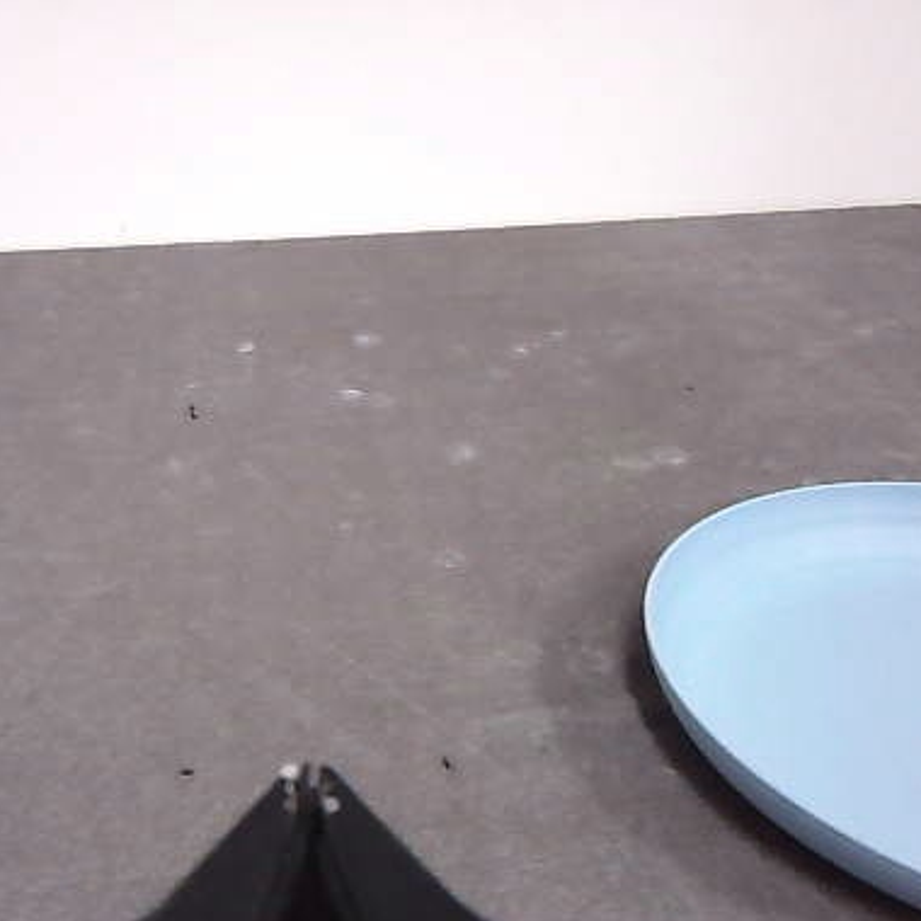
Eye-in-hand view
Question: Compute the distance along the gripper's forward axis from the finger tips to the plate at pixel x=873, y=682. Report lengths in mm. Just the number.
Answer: 183

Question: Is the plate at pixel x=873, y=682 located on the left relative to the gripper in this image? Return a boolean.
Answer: false

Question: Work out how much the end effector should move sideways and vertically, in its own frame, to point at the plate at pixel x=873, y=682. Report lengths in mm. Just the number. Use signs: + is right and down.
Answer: (168, 71)

